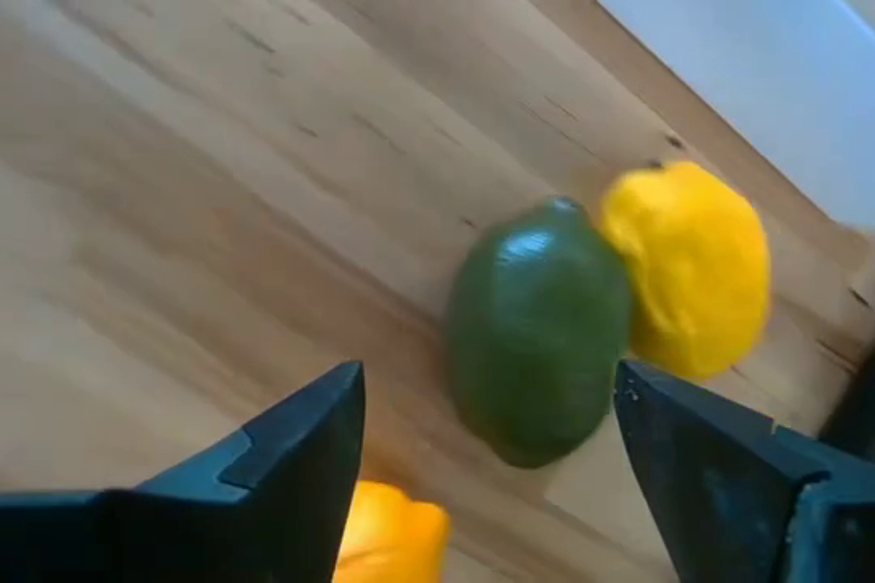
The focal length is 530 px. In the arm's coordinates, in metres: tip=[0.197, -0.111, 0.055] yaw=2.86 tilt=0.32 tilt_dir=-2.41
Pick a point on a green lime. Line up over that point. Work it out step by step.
Green lime: at (535, 357)
Going straight down, the gripper lands at: (468, 350)
Offset right in the image ~ 0.016 m
Offset up in the image ~ -0.001 m
Image right, in the arm's axes = (cos(yaw), sin(yaw)) = (cos(2.86), sin(2.86)) = (-0.961, 0.278)
Image up, in the arm's axes = (-sin(yaw), cos(yaw)) = (-0.278, -0.961)
Move = offset right * image right + offset up * image up = 0.016 * (-0.961, 0.278) + (-0.001) * (-0.278, -0.961) = (-0.015, 0.005) m
Target = tip + move = (0.197, -0.111) + (-0.015, 0.005) = (0.182, -0.106) m
Distance to move = sqrt((-0.015)**2 + 0.005**2) = 0.016 m
Lined up already (within 0.02 m)? 0.016 < 0.02, so yes
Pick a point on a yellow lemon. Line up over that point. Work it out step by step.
Yellow lemon: at (697, 266)
Going straight down, the gripper lands at: (468, 350)
Offset right in the image ~ 0.061 m
Offset up in the image ~ 0.023 m
Image right, in the arm's axes = (cos(yaw), sin(yaw)) = (cos(2.86), sin(2.86)) = (-0.961, 0.278)
Image up, in the arm's axes = (-sin(yaw), cos(yaw)) = (-0.278, -0.961)
Move = offset right * image right + offset up * image up = 0.061 * (-0.961, 0.278) + 0.023 * (-0.278, -0.961) = (-0.065, -0.005) m
Target = tip + move = (0.197, -0.111) + (-0.065, -0.005) = (0.132, -0.116) m
Distance to move = sqrt((-0.065)**2 + (-0.005)**2) = 0.065 m
Lined up already (within 0.02 m)? 0.065 >= 0.02, so no
